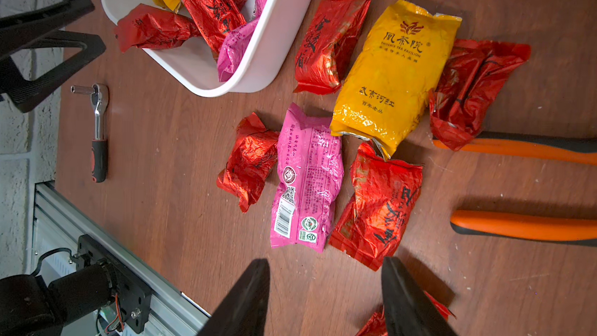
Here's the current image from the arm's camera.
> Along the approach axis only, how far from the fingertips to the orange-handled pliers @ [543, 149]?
That'd be 0.070 m.
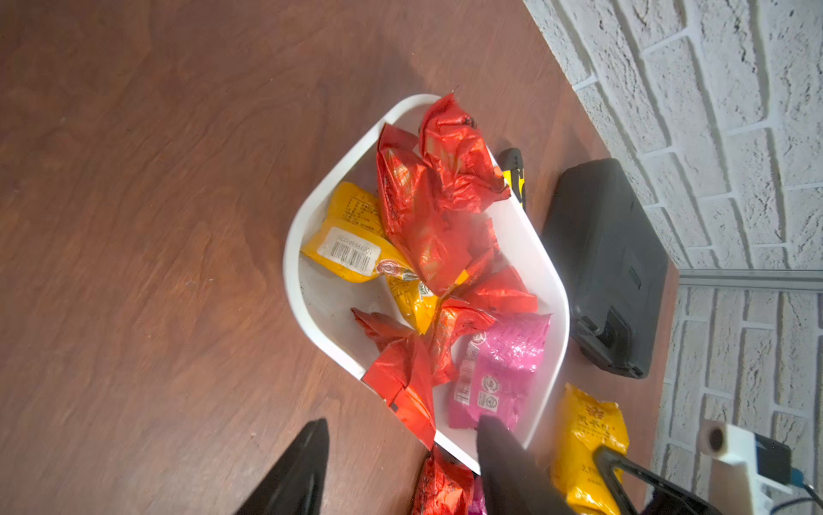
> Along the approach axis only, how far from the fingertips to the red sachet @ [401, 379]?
That'd be 0.046 m.
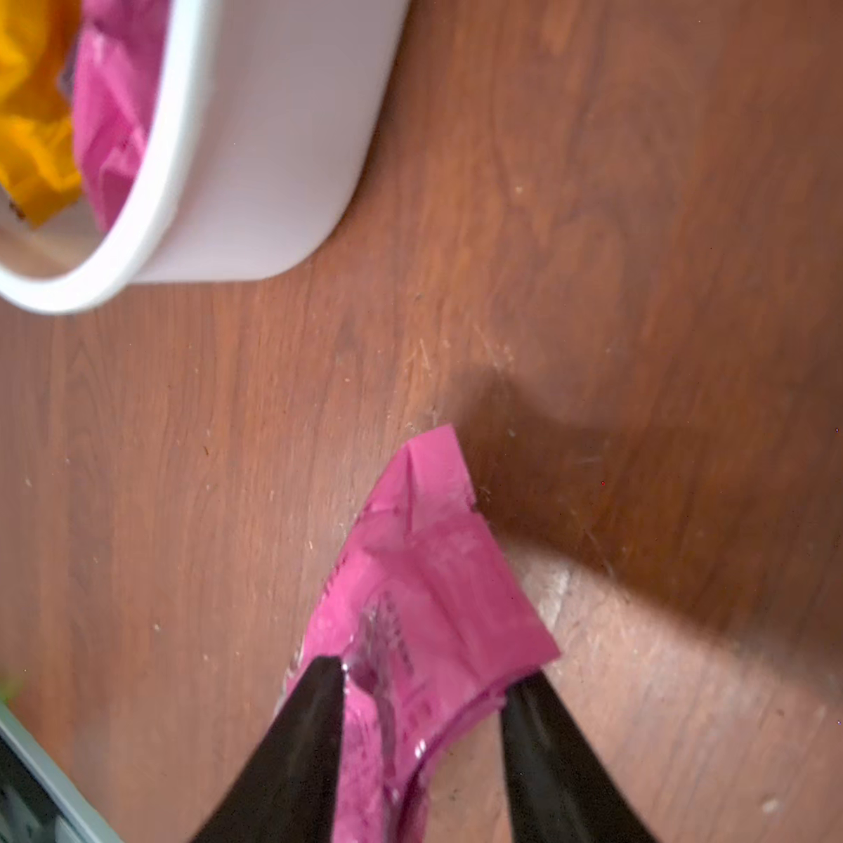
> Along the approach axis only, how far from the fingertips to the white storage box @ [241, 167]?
That'd be 0.035 m.
